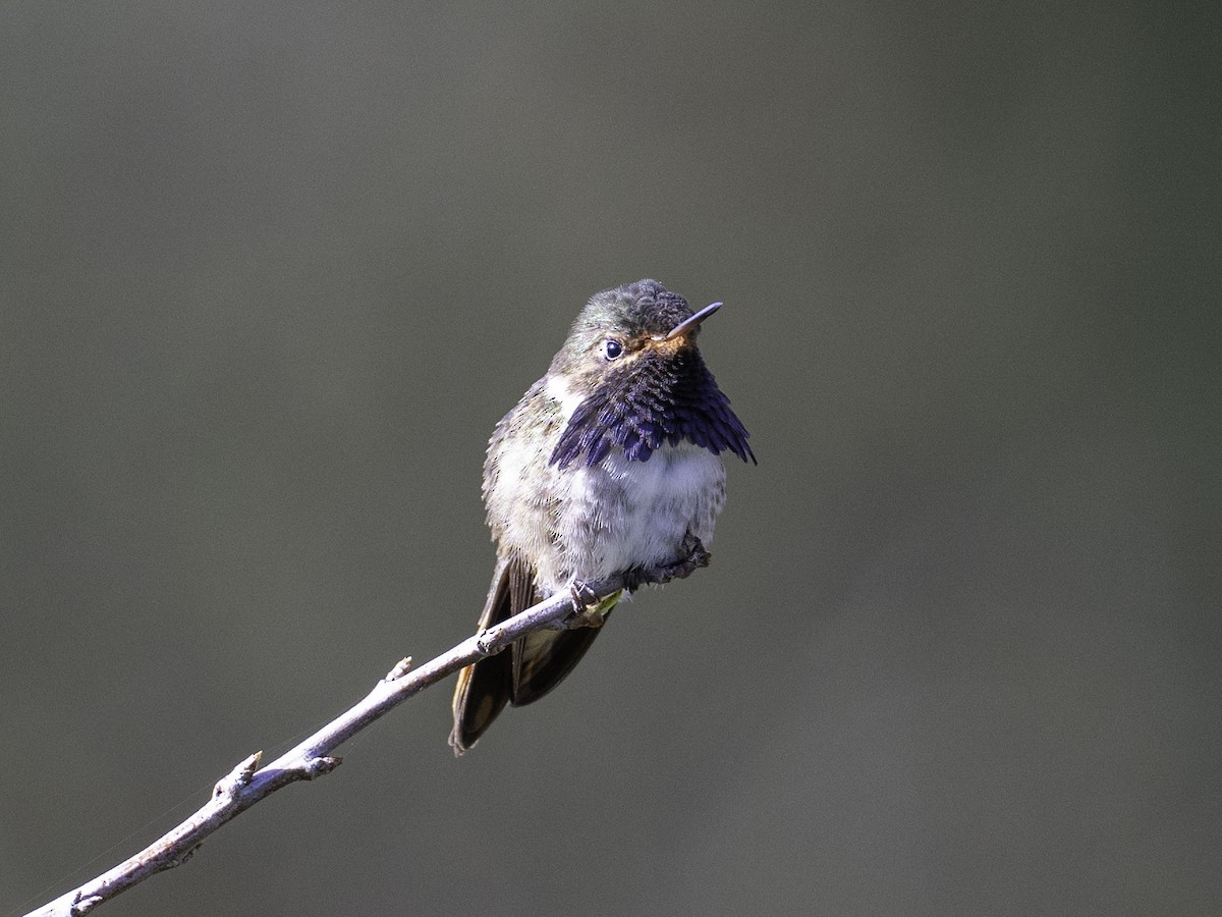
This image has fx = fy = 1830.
### Determine whether the hummingbird is narrower than 1 cm.
nope

### Need depth of the hummingbird from the camera. Measure in centimeters. Digits only.
23.3

